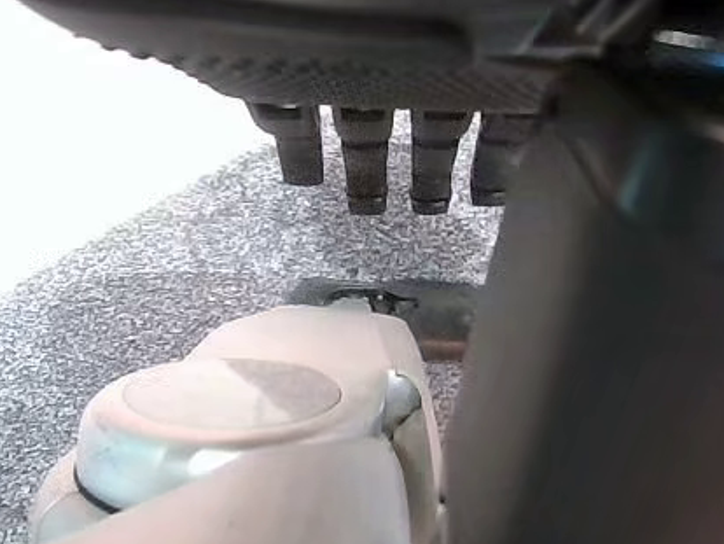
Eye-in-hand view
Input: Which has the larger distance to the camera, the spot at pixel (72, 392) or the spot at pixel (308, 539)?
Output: the spot at pixel (72, 392)
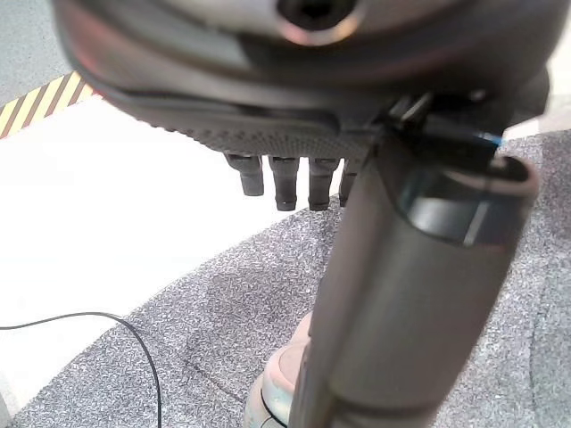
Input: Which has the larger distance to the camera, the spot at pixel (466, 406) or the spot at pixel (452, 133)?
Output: the spot at pixel (466, 406)
